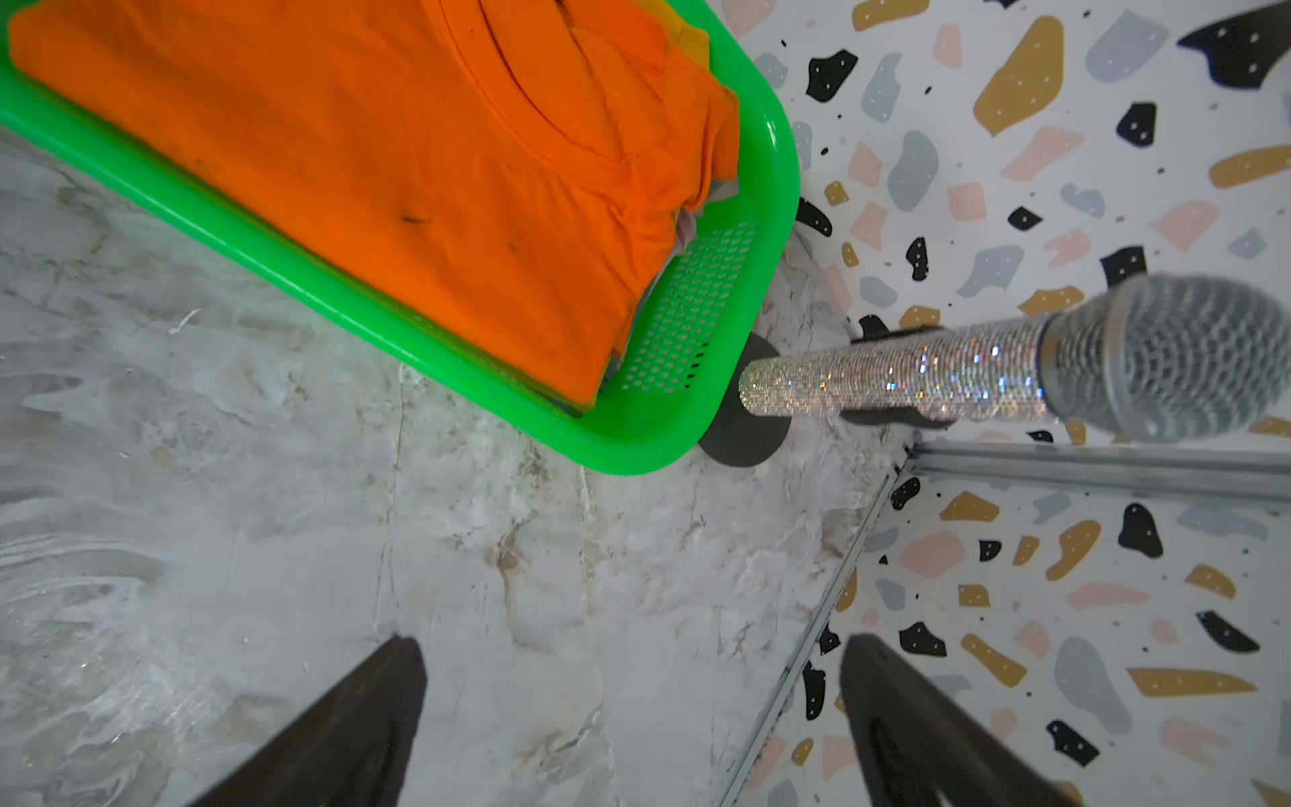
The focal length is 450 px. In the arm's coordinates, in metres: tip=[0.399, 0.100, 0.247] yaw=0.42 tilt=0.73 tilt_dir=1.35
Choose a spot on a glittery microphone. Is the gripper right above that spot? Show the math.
Glittery microphone: at (978, 378)
Spot straight below the gripper: (471, 516)
Error right in the picture ≈ 0.157 m
Error up in the picture ≈ 0.070 m
Picture right, in the arm's axes = (cos(yaw), sin(yaw)) = (cos(0.42), sin(0.42)) = (0.913, 0.408)
Picture up, in the arm's axes = (-sin(yaw), cos(yaw)) = (-0.408, 0.913)
Move = error right × picture right + error up × picture up = 0.157 × (0.913, 0.408) + 0.070 × (-0.408, 0.913) = (0.115, 0.128) m
Goal = tip + move = (0.399, 0.100) + (0.115, 0.128) = (0.514, 0.228) m
Distance to move = √(0.115² + 0.128²) = 0.172 m
Lined up (within 0.02 m)? 0.172 ≥ 0.02, so no
